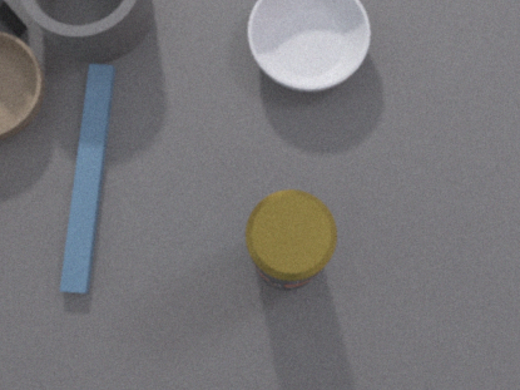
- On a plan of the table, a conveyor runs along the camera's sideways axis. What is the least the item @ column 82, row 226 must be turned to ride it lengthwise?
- Around 86°.
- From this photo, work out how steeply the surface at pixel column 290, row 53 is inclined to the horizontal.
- Around 0°.
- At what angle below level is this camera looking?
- Around 78°.
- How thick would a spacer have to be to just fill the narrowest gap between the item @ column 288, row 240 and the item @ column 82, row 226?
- Around 12.6 centimeters.
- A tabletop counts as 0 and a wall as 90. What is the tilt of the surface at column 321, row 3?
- Around 33°.
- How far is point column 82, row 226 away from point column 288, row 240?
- Around 20.4 centimeters.
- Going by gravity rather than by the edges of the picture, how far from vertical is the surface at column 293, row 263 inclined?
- Around 90°.
